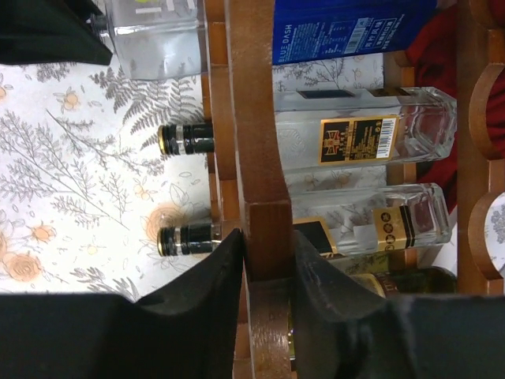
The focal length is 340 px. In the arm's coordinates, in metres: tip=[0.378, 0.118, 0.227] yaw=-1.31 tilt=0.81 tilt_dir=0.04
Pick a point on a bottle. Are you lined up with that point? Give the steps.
Bottle: pixel (344, 128)
Where the gripper would land if it went straight down: (265, 235)
Gap right in the picture ≈ 0.101 m
Gap up in the picture ≈ 0.062 m
Picture right, in the arm's axes = (cos(yaw), sin(yaw)) = (cos(-1.31), sin(-1.31)) = (0.258, -0.966)
Picture up, in the arm's axes = (-sin(yaw), cos(yaw)) = (0.966, 0.258)
Move = gap right * picture right + gap up * picture up = 0.101 * (0.258, -0.966) + 0.062 * (0.966, 0.258) = (0.086, -0.082) m
Target = tip + move = (0.378, 0.118) + (0.086, -0.082) = (0.464, 0.036) m
Distance to move = sqrt(0.086^2 + (-0.082)^2) = 0.119 m
Lined up (within 0.02 m)? 0.119 >= 0.02, so no
